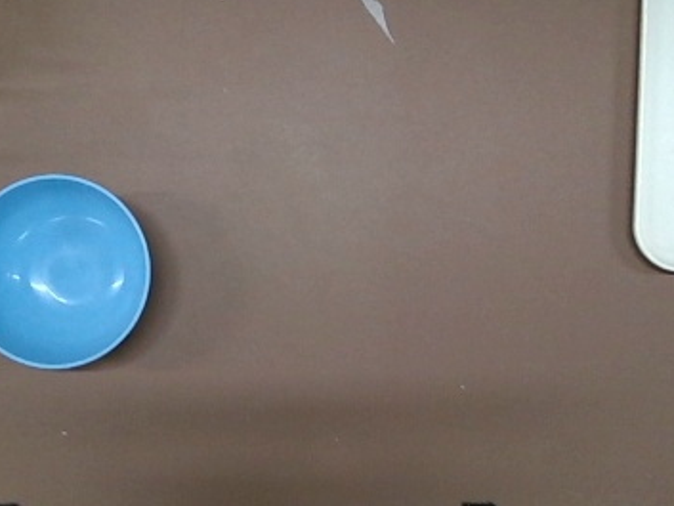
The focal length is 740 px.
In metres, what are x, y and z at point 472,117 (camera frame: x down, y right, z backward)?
(-0.102, 0.101, -0.563)

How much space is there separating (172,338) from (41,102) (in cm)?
20.7

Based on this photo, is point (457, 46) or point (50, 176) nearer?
point (50, 176)

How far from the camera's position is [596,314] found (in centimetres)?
56.6

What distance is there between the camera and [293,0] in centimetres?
55.7

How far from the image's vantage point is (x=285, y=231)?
0.557 meters

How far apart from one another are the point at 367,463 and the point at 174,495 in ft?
0.482

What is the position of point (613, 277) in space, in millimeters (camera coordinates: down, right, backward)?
(18, 206, -567)

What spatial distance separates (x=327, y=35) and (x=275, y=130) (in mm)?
82

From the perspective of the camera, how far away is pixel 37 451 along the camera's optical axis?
1.798 ft

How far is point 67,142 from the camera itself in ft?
1.803

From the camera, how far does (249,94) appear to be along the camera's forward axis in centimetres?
55.6

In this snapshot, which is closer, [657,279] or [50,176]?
[50,176]

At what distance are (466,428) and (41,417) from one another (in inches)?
12.63

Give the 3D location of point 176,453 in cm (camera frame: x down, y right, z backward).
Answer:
(15.1, -12.1, -55.2)

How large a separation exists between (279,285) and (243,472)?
14.3 cm

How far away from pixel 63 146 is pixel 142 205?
76 mm

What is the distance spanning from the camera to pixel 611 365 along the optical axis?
0.566 m

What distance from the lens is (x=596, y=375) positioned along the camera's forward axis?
56.6 centimetres

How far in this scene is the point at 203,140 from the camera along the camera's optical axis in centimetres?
55.4
